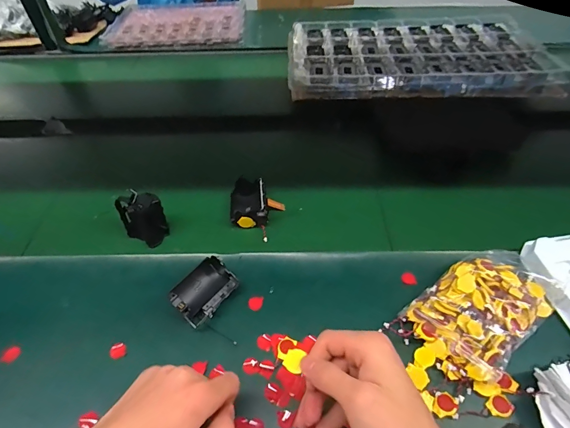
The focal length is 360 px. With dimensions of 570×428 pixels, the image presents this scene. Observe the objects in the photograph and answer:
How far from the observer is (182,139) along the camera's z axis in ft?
2.218

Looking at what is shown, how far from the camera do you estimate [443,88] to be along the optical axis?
2.196ft

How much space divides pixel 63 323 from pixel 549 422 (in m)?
0.499

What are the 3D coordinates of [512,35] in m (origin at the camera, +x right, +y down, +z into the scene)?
(0.499, -0.390, 0.783)

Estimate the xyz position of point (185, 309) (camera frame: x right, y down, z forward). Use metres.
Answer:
(-0.107, 0.102, 0.380)

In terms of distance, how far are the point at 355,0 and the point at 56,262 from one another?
3.873 feet

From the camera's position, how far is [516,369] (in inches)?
14.59

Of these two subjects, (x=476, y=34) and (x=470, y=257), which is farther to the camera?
(x=476, y=34)

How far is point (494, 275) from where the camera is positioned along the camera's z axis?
0.405 metres

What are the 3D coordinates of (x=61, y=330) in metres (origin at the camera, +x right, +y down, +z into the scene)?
(-0.251, 0.130, 0.397)

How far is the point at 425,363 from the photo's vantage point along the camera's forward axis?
1.209 feet

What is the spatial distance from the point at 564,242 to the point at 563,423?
0.219 meters

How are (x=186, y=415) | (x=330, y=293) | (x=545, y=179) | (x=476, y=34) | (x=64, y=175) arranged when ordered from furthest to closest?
(x=476, y=34)
(x=64, y=175)
(x=545, y=179)
(x=330, y=293)
(x=186, y=415)

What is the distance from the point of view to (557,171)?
0.560 meters

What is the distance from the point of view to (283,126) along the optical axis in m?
0.674

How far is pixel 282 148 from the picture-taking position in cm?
67.2

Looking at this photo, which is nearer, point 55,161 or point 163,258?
point 163,258

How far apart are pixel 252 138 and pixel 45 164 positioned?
381mm

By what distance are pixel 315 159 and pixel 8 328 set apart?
0.505 m

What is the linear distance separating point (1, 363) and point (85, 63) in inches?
32.36

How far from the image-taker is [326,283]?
0.426 meters

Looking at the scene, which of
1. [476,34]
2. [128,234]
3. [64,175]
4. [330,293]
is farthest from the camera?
[476,34]

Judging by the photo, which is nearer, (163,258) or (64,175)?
(163,258)
